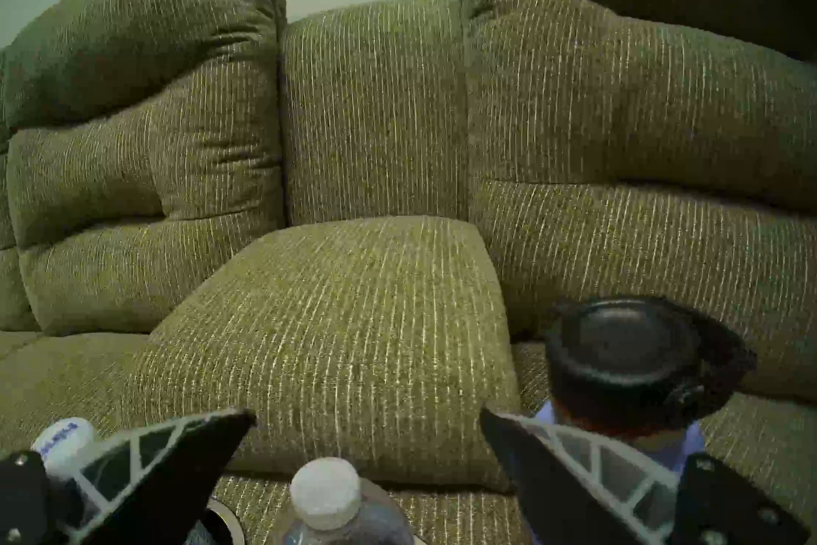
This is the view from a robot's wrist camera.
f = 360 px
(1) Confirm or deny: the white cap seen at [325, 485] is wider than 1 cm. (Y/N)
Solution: Y
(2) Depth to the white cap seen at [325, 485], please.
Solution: 130 mm or so.
